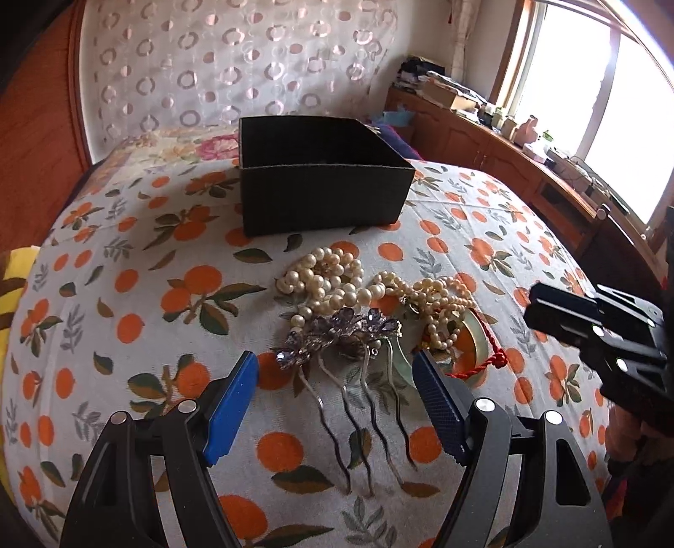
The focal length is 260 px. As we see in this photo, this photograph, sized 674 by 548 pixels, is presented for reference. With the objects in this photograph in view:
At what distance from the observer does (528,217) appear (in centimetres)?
31.5

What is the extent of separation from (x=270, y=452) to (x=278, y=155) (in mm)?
259

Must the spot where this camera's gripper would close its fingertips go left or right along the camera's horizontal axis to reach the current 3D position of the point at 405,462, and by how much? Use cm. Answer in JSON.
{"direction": "right", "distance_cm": 3.5}

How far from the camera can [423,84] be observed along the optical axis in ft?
4.626

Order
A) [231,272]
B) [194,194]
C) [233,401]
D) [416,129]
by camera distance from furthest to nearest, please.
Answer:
1. [416,129]
2. [194,194]
3. [231,272]
4. [233,401]

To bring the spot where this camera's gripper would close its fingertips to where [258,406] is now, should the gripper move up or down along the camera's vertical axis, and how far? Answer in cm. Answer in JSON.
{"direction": "down", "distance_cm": 2.4}

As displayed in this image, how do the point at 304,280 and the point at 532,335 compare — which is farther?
the point at 532,335

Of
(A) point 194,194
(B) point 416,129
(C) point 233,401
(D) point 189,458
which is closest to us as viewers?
(D) point 189,458

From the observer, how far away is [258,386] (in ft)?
0.391

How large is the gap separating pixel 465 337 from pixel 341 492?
0.124 meters

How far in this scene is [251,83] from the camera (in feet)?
4.535

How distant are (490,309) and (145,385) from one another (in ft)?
0.778

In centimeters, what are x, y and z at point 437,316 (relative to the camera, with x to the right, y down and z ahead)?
(6.0, 1.8, 14.7)

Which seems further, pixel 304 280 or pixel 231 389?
pixel 304 280

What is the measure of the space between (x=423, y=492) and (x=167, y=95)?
2214mm

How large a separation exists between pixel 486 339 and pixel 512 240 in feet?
0.547

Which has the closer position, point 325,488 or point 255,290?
point 325,488

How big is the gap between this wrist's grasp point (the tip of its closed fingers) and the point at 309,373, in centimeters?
1.7

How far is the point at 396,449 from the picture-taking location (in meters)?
0.109

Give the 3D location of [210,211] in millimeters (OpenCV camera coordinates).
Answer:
(-106, -63, 194)

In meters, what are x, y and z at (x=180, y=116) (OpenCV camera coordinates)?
(-1.153, -1.258, 1.350)

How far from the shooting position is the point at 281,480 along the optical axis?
9.2 cm

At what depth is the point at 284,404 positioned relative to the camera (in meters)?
0.116

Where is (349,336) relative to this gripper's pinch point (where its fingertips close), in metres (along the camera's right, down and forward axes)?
(0.007, -0.009, 0.001)

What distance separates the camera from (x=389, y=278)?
17.3cm

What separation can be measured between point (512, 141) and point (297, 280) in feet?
5.821

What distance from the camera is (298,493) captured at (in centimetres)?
8.9
